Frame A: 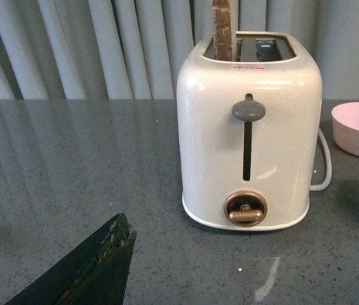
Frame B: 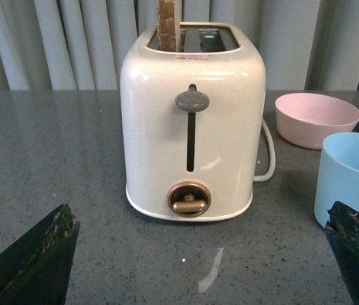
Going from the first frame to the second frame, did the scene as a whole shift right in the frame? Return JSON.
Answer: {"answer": "no"}
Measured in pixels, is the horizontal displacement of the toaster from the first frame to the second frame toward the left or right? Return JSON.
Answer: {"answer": "left"}
